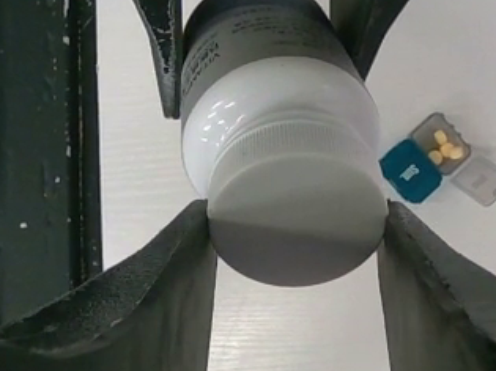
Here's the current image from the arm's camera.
- Estimate the cap's real width, not how big it looks in the image. Roughly is fine.
- 4 cm
